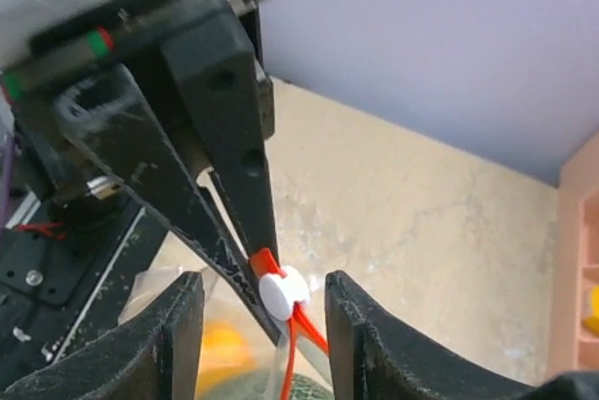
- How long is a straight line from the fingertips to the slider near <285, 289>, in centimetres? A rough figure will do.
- approximately 2 centimetres
